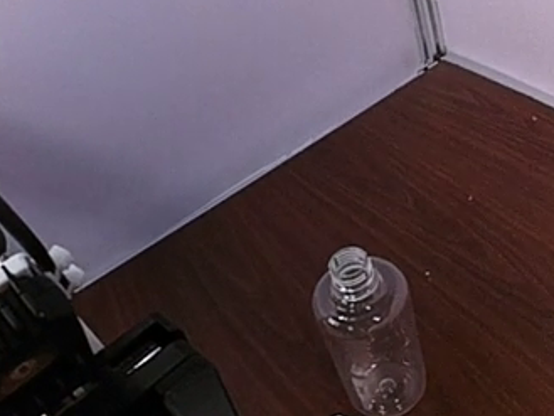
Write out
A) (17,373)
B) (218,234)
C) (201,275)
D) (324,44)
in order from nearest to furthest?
1. (17,373)
2. (201,275)
3. (218,234)
4. (324,44)

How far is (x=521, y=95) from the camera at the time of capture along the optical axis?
0.70 m

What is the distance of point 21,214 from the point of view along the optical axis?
0.63 metres

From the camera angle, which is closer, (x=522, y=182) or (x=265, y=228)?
(x=522, y=182)

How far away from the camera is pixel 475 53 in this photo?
30.87 inches

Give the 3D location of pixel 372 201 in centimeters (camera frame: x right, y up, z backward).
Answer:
(10.9, 0.7, -64.8)

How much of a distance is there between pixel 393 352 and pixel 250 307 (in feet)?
0.74

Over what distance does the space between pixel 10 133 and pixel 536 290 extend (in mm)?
572

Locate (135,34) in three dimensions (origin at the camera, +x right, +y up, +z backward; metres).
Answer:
(-0.161, 0.198, -0.620)

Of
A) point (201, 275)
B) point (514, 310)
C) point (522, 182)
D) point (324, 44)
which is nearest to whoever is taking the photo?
point (514, 310)

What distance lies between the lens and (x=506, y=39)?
71.0 cm

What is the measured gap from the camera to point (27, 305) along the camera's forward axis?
11.4 cm

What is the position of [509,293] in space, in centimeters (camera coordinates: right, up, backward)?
(21.6, -8.1, -50.1)

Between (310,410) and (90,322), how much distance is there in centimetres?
29.6

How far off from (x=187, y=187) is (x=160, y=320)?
56.4cm

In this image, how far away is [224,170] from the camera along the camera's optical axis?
76.9 cm

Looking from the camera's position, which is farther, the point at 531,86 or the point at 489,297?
the point at 531,86

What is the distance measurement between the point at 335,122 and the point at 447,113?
7.07 inches

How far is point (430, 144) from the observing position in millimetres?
689

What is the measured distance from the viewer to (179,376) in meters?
0.18

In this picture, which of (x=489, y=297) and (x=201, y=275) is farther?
(x=201, y=275)

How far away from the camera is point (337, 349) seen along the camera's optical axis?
39.4 centimetres

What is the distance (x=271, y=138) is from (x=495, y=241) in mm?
355
